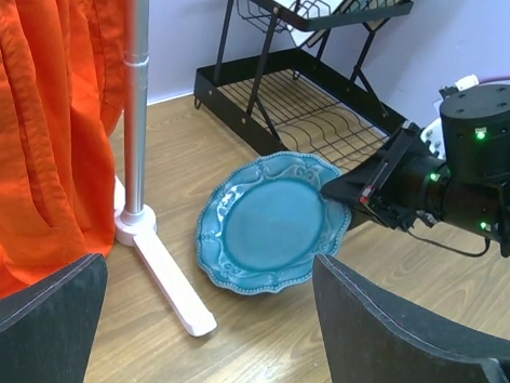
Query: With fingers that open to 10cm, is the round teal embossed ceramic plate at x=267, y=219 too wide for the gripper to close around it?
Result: yes
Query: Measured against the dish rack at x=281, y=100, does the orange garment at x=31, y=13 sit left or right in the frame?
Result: left
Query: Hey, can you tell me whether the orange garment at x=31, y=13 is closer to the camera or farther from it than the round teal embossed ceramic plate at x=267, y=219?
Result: closer
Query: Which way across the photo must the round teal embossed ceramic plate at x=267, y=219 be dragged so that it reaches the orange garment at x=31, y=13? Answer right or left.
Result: left
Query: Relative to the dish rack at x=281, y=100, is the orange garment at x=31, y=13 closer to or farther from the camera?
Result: closer
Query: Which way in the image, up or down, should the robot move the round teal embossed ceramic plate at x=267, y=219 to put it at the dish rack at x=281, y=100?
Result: up
